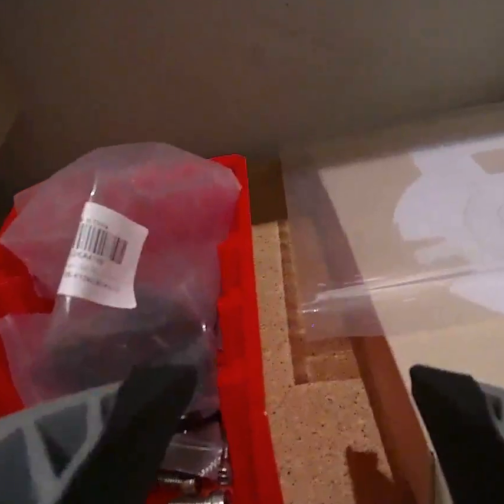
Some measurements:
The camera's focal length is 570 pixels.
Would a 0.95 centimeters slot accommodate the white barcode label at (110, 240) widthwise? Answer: no
